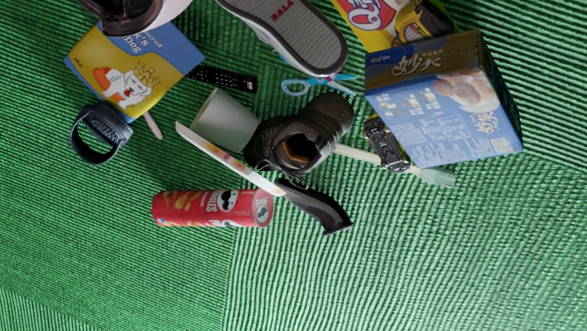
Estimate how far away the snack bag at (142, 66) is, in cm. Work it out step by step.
Edges: (95, 94), (172, 23)
Physical size across the view ≈ 16.7 cm
Apparent size = √((172 - 95)² + (94 - 23)²) = 105 px
Focal length ≈ 760 px
Depth = focal length × physical size / apparent size = 760 × 16.7 / 105 = 120.9 cm
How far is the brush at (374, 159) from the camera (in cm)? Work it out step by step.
Edges: (333, 150), (455, 182)
Physical size across the view ≈ 20.4 cm
Apparent size = √((455 - 333)² + (182 - 150)²) = 126 px
Depth = focal length × physical size / apparent size = 760 × 20.4 / 126 = 123.0 cm
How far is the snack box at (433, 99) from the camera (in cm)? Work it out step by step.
Edges: (375, 112), (505, 84)
Physical size across the view ≈ 17.7 cm
Apparent size = √((505 - 375)² + (112 - 84)²) = 133 px
Depth = focal length × physical size / apparent size = 760 × 17.7 / 133 = 101.1 cm
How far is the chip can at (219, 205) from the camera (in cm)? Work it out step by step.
Edges: (151, 207), (274, 208)
Physical size across the view ≈ 22.8 cm
Apparent size = √((274 - 151)² + (208 - 207)²) = 123 px
Depth = focal length × physical size / apparent size = 760 × 22.8 / 123 = 140.9 cm
